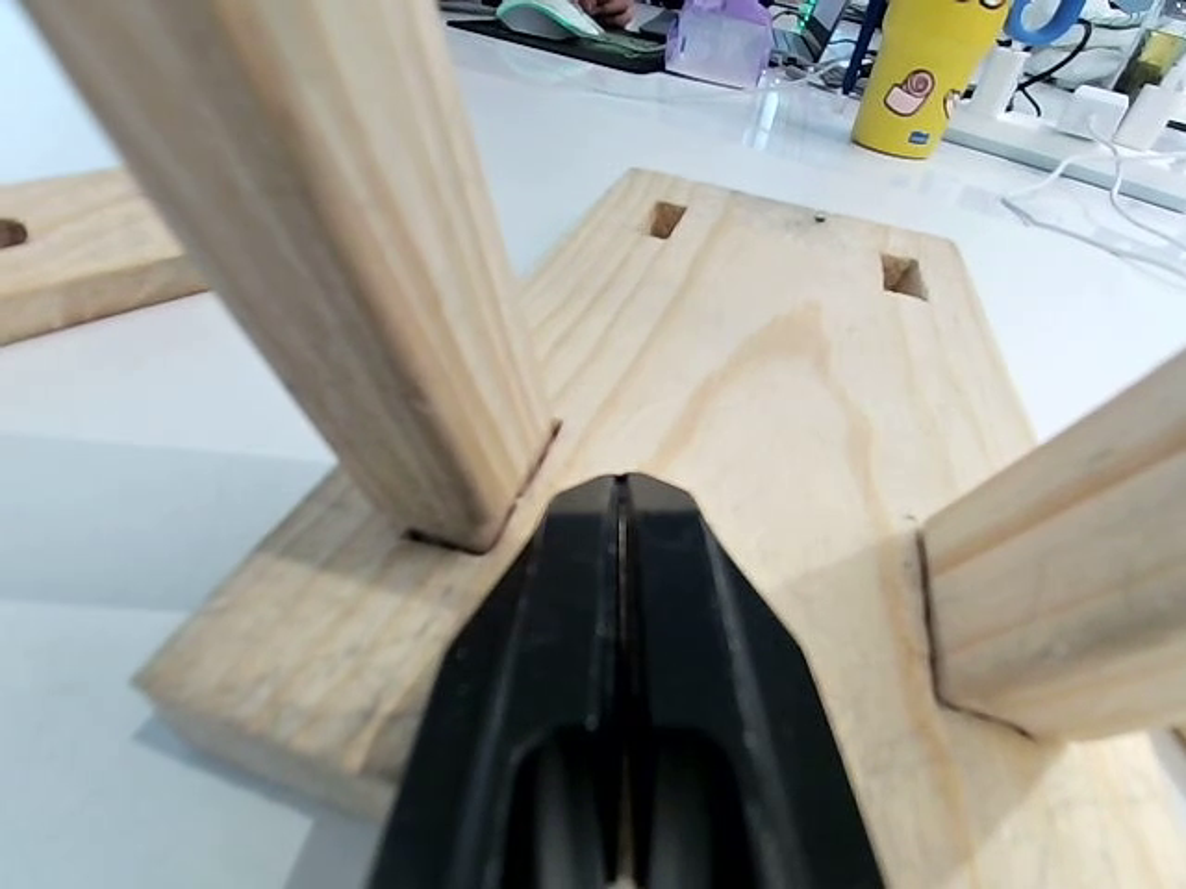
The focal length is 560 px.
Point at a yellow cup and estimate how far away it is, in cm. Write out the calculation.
Position in the image: (936, 41)
Edges: (877, 58), (966, 83)
Span in the image = √((966 - 877)² + (83 - 58)²) = 92 px
Actual span ≈ 6.6 cm
Depth = focal length × actual span / span in the image = 560 × 6.6 / 92 = 40.2 cm
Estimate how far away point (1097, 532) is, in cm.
7.3
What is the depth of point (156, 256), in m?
0.159
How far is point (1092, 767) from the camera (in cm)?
8.3
